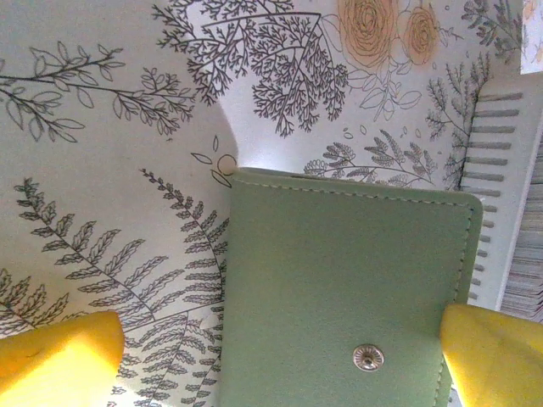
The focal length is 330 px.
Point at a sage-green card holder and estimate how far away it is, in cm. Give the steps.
Position in the image: (339, 279)
Endpoints: (225, 286), (448, 304)
Size in pixels = sqrt((448 - 225)^2 + (304 - 286)^2) = 224 px
Real size: about 6.9 cm
Distance = focal length * real size / size in pixels = 330 * 6.9 / 224 = 10.2 cm
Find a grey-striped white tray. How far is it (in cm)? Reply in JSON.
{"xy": [501, 170], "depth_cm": 19.8}
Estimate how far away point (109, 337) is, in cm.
8.9
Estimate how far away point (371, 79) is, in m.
0.15
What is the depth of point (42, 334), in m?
0.08
